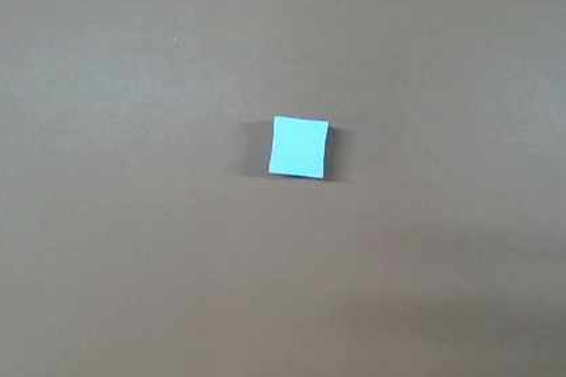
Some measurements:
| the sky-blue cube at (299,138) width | 0.058m |
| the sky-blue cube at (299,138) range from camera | 0.562m |
